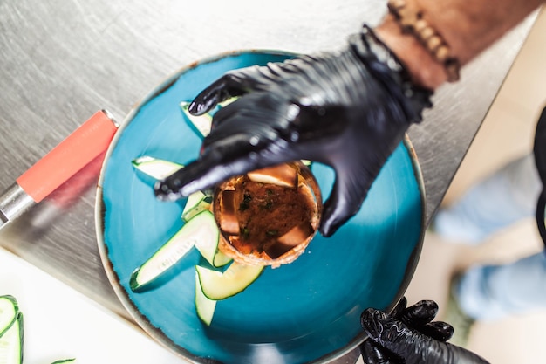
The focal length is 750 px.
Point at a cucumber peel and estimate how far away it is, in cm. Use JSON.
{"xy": [174, 250], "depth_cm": 63.2}
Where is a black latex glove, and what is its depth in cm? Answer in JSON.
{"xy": [307, 120], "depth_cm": 48.1}
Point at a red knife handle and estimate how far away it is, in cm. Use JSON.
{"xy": [69, 156], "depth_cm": 67.2}
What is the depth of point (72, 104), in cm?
70.0
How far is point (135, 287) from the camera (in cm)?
61.9
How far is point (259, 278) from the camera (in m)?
0.644
